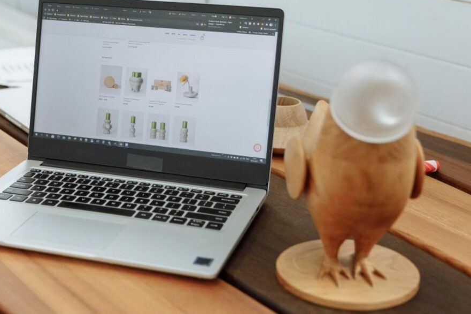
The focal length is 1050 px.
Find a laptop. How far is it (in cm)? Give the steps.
Position in the image: (139, 136)
Edges: (11, 246), (280, 10)
Span in the image = √((280 - 11)² + (246 - 10)²) = 358 px
Real span ≈ 43.0 cm
Depth = focal length × real span / span in the image = 1050 × 43.0 / 358 = 126.1 cm
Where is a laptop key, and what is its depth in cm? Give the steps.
Position in the image: (97, 208)
Edges: (59, 204), (134, 213)
Span in the image = √((134 - 59)² + (213 - 204)²) = 76 px
Real span ≈ 8.6 cm
Depth = focal length × real span / span in the image = 1050 × 8.6 / 76 = 118.8 cm
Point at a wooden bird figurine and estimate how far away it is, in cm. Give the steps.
Position in the image: (352, 186)
Edges: (332, 99), (371, 285)
Span in the image = √((371 - 332)² + (285 - 99)²) = 190 px
Real span ≈ 18.4 cm
Depth = focal length × real span / span in the image = 1050 × 18.4 / 190 = 101.7 cm
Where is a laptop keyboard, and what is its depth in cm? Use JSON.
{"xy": [123, 198], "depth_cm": 122.0}
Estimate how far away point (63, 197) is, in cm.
122.5
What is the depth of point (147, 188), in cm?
124.5
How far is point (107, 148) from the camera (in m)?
1.305
